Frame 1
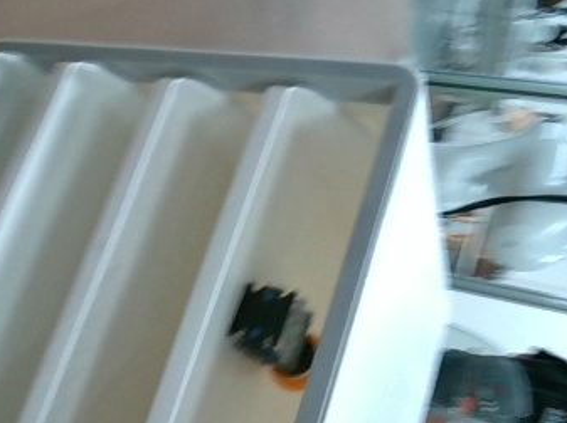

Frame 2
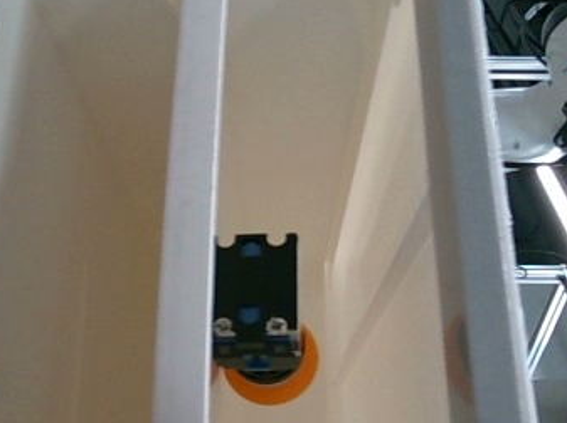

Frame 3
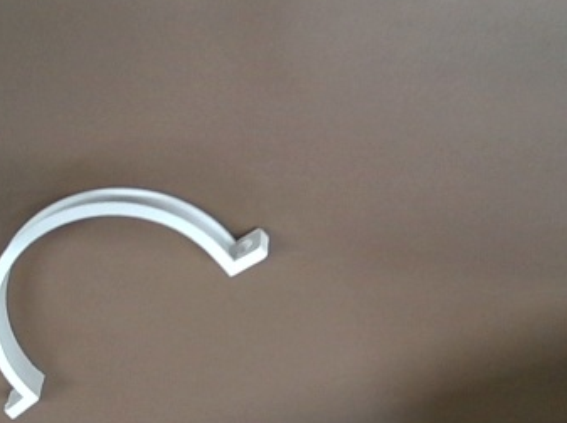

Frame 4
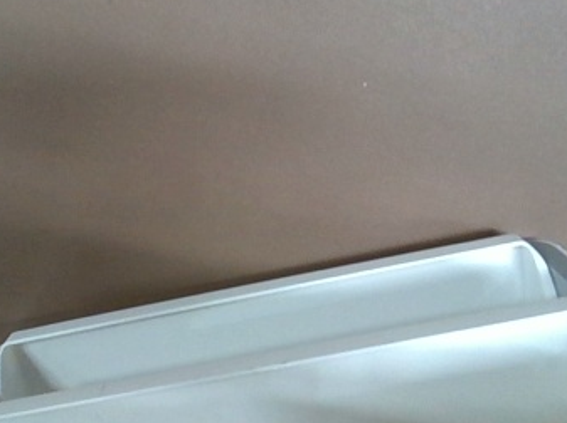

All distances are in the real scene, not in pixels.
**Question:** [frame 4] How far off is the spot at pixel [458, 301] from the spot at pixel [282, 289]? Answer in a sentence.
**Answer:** I'd say 80 mm.

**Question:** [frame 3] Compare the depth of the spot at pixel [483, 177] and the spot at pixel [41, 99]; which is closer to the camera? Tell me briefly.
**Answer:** Looks like the spot at pixel [41, 99].

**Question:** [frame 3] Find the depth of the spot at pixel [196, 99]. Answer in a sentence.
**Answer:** The spot at pixel [196, 99] sits about 352 mm away.

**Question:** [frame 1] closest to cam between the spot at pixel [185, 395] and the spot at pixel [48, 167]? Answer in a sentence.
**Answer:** The spot at pixel [185, 395] is nearer.

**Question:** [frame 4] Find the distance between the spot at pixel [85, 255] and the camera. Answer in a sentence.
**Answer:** I'd estimate 312 mm.

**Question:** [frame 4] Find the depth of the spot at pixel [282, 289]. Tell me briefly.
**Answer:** Roughly 304 mm.

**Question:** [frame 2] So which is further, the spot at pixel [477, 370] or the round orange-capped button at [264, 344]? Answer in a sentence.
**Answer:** The round orange-capped button at [264, 344] is further.

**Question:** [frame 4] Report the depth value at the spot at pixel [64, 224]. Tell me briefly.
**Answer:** Depth: 306 mm.

